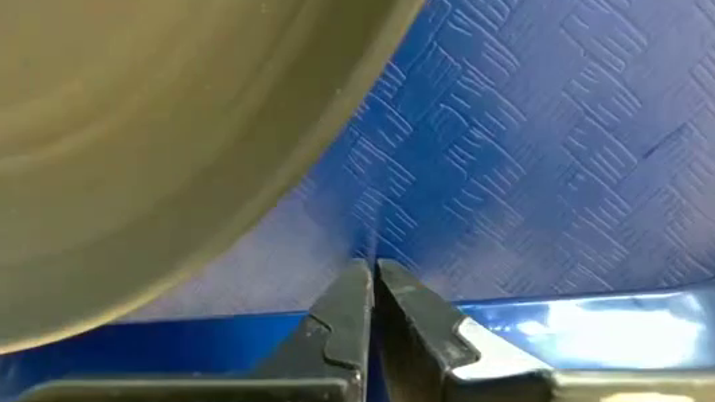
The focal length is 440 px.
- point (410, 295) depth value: 8.2 cm
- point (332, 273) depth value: 11.4 cm
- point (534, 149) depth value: 9.9 cm
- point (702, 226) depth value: 10.2 cm
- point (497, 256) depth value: 10.9 cm
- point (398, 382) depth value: 8.0 cm
